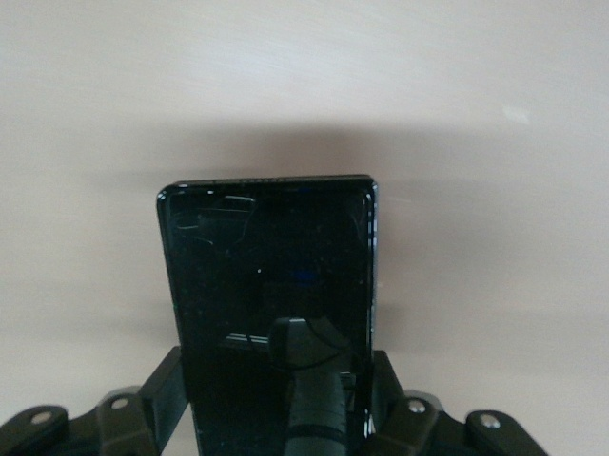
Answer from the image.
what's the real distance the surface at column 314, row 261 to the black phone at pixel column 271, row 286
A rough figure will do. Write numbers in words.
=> seventeen millimetres
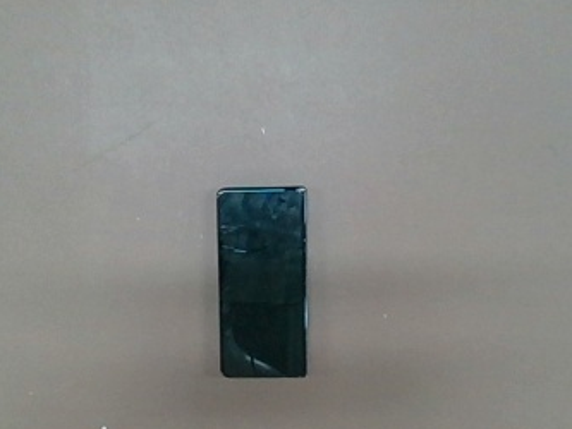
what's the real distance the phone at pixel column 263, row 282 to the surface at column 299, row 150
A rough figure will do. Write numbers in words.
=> one hundred eleven millimetres
